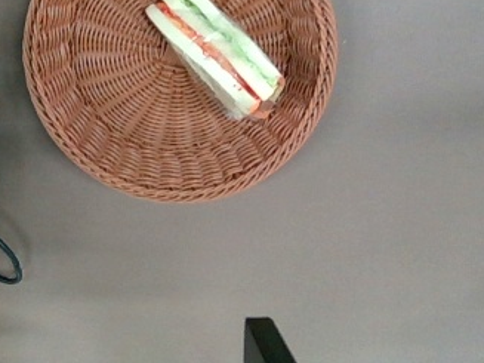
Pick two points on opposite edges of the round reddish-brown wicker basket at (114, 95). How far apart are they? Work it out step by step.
Physical size ≈ 29.0 cm
Edges: (24, 46), (336, 46)
Size in pixels = 336 - 24 = 312 px
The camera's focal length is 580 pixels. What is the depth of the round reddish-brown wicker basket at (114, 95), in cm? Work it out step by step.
Distance = focal length × physical size / size in pixels = 580 × 29.0 / 312 = 53.9 cm
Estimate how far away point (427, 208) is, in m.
0.638
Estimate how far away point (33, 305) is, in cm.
69.9
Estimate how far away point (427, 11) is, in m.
0.567
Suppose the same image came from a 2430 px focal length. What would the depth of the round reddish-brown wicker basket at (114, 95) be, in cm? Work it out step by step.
Distance = focal length × physical size / size in pixels = 2430 × 29.0 / 312 = 225.9 cm
